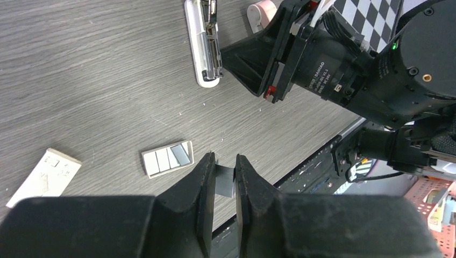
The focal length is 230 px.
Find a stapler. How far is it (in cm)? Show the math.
Location: (205, 46)
Edges: (190, 44), (217, 42)
Apparent span = √((217 - 190)² + (44 - 42)²) = 27 px
Physical span ≈ 3.3 cm
Distance from the camera = focal length × physical span / apparent span = 230 × 3.3 / 27 = 28.1 cm
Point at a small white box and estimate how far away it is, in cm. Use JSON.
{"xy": [45, 172], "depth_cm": 20.3}
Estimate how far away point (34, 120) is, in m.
0.208
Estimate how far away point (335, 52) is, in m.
0.198
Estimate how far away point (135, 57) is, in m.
0.248
